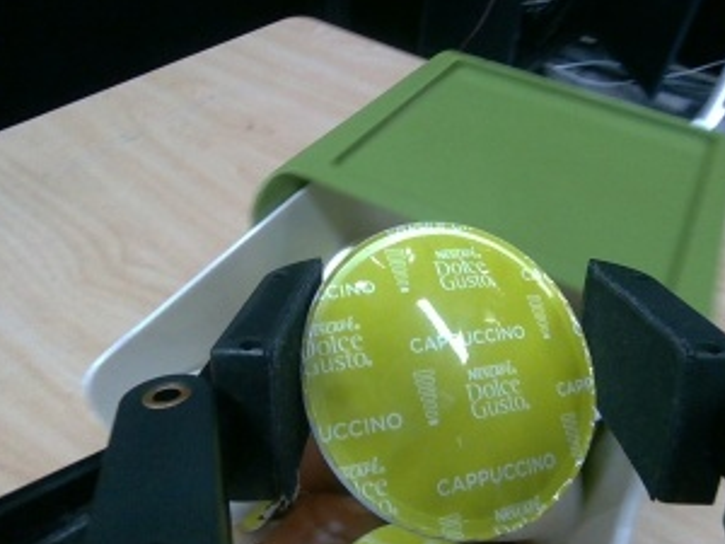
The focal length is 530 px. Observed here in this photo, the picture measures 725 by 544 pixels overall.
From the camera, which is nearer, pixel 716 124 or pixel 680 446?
pixel 680 446

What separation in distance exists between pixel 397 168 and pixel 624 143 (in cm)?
9.6

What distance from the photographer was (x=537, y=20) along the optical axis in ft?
5.842

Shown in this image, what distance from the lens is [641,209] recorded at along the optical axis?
0.573 feet

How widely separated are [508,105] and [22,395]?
0.270 meters

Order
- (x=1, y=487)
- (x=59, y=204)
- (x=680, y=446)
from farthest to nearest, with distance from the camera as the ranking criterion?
(x=59, y=204) → (x=1, y=487) → (x=680, y=446)

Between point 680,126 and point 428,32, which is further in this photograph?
point 428,32

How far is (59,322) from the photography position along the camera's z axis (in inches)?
11.83

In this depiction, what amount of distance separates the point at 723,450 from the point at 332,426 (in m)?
0.054

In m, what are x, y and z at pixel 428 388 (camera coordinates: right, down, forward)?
(0.010, 0.017, 0.077)

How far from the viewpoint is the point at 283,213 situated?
18.7 cm

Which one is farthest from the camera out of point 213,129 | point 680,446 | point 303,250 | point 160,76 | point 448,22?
point 448,22

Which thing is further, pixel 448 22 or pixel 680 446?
pixel 448 22

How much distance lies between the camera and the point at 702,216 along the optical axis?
167 millimetres

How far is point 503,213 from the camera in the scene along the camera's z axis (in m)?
0.172

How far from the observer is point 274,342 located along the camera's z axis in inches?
2.78

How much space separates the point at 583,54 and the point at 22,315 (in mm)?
2108

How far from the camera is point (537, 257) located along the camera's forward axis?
155 mm

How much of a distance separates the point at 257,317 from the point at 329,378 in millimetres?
14

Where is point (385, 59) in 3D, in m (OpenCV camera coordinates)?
(0.024, -0.217, 0.538)

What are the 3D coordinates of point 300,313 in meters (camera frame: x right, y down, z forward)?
(-0.010, 0.007, 0.084)

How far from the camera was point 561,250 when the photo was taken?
158 mm

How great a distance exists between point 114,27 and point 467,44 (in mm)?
1028
